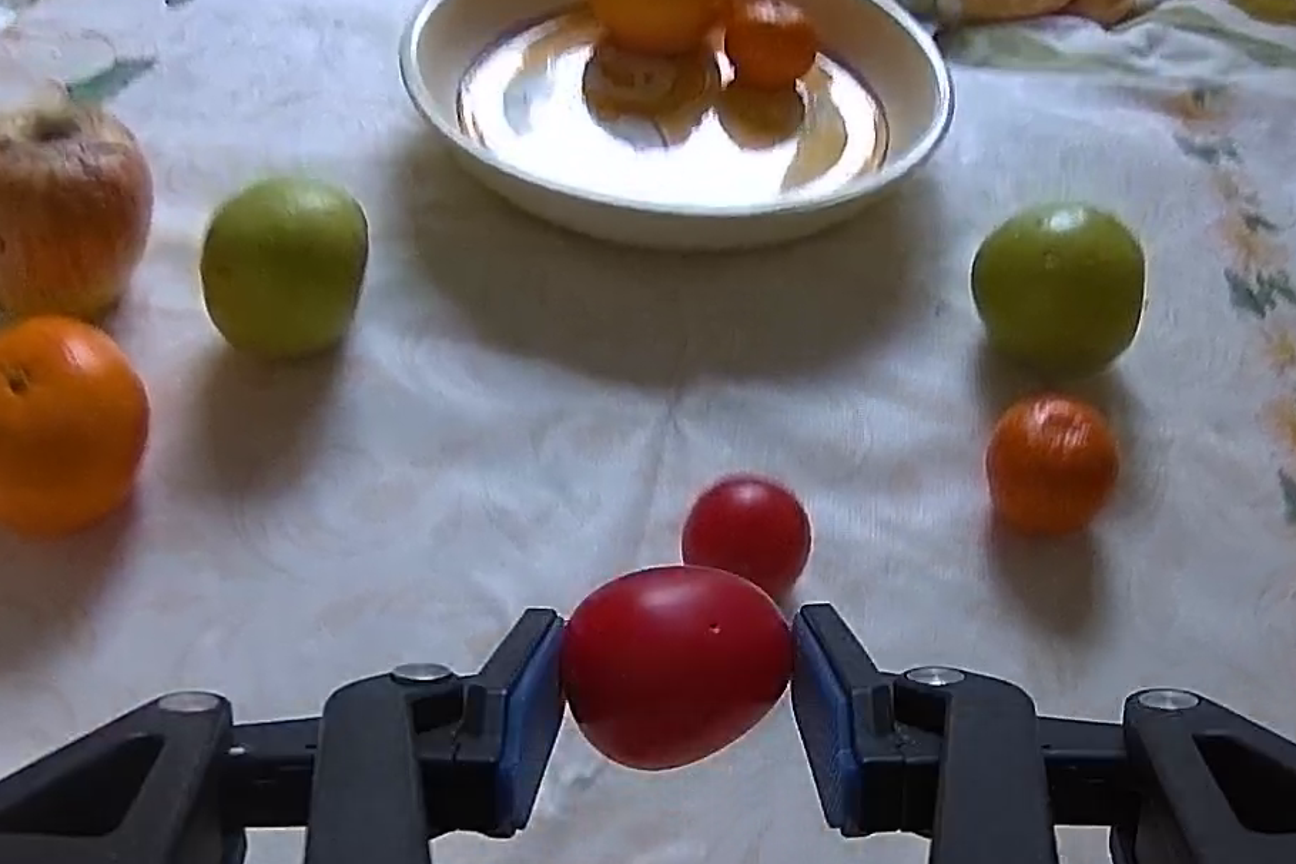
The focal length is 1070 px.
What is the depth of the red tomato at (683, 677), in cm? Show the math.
Actual size ≈ 2.6 cm
Opposite edges: (644, 570), (711, 755)
Size in the image = √((711 - 644)² + (755 - 570)²) = 197 px
Depth = focal length · actual size / size in the image = 1070 · 2.6 / 197 = 14.1 cm
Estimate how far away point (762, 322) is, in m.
0.320
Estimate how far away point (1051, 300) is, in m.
0.294
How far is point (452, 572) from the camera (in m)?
0.253
